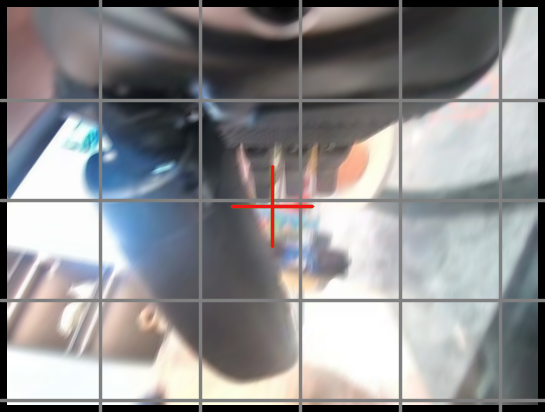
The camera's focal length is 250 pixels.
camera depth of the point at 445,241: 27 in
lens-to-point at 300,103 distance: 2 in
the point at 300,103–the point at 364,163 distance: 18 in
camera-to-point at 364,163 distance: 18 in
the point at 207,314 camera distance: 3 in
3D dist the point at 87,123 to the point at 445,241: 33 in
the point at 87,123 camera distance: 2 in
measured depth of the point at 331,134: 3 in
